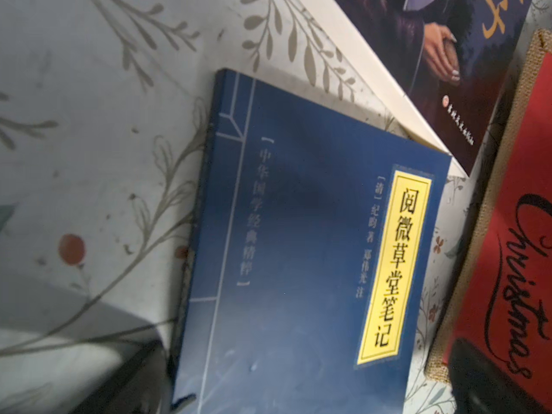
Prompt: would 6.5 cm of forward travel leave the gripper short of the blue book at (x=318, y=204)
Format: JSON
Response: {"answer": false}

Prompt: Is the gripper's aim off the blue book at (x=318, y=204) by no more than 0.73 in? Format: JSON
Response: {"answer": false}

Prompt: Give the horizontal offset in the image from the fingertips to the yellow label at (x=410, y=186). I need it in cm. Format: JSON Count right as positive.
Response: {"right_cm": 5.0}

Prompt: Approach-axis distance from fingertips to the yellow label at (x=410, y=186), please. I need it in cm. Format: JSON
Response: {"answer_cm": 6.1}

